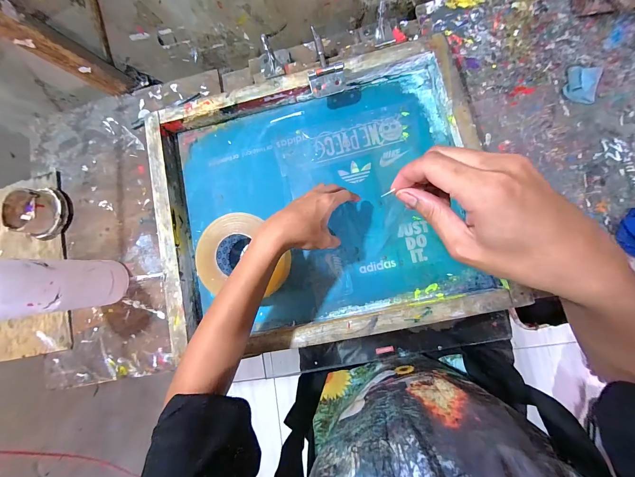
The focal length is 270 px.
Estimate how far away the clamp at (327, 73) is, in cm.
45.1
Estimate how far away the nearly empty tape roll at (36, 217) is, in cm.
50.9
